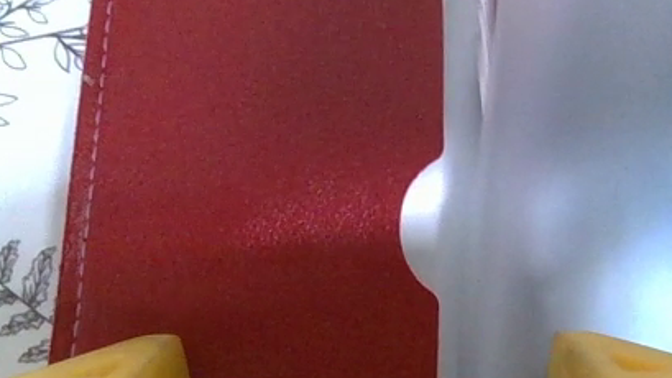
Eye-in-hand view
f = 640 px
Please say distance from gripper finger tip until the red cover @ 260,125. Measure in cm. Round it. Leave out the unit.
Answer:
4
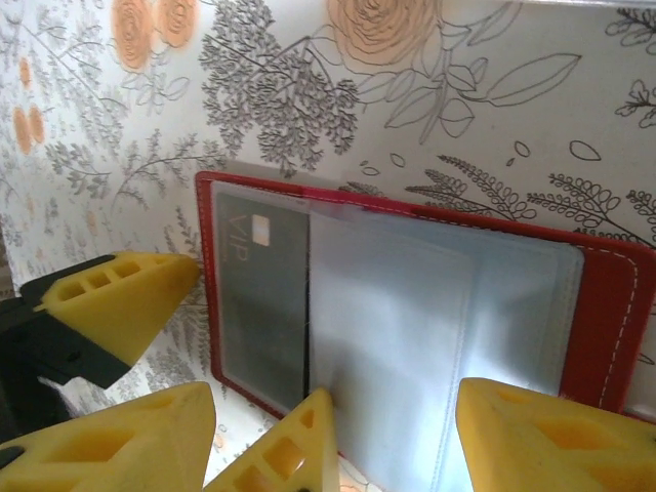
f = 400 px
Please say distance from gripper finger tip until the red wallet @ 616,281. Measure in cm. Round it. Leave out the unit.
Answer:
7
